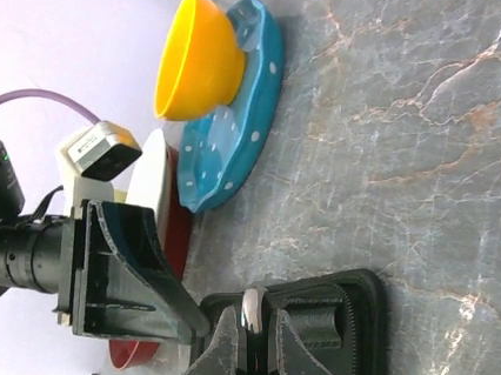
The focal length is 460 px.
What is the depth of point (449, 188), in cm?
18.7
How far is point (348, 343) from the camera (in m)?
0.21
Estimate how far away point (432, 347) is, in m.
0.18
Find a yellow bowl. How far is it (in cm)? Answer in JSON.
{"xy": [201, 69], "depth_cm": 36.9}
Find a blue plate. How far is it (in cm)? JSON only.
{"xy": [221, 144], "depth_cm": 42.6}
